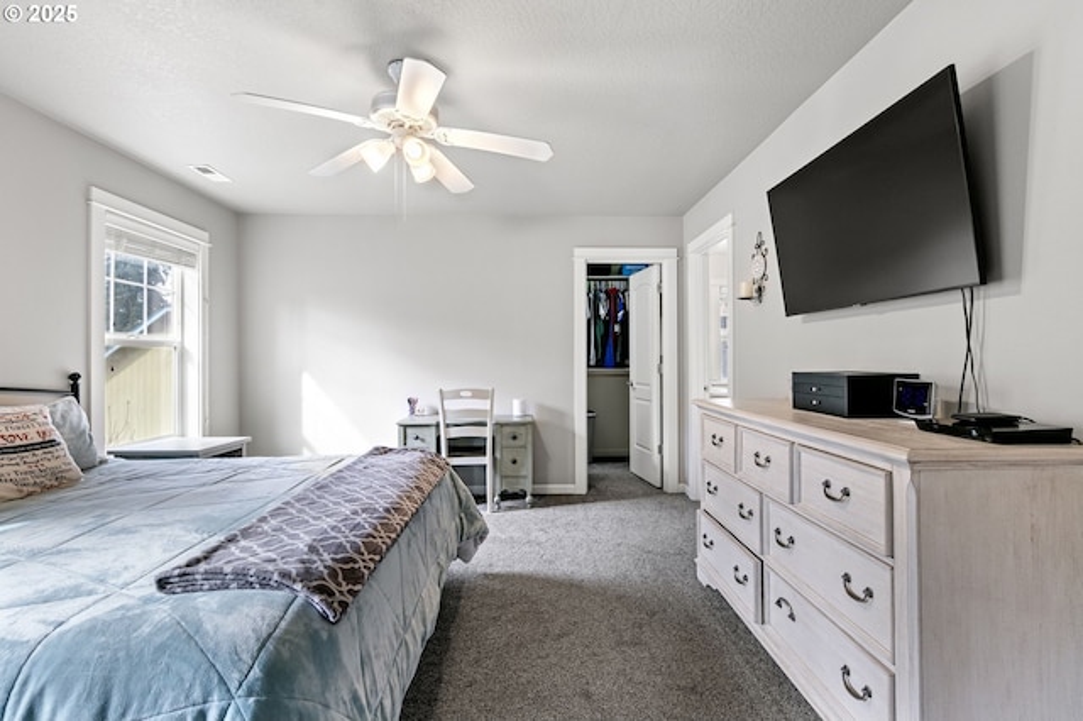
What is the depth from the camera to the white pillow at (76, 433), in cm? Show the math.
Edge pixels: (59, 398), (93, 467)
Physical size parallel to the image plane ~ 34.6 cm
Size in the image = sqrt((93 - 59)**2 + (467 - 398)**2) = 77 px
Focal length ~ 480 px
Distance from the camera = focal length * physical size / size in the image = 480 * 34.6 / 77 = 215.7 cm
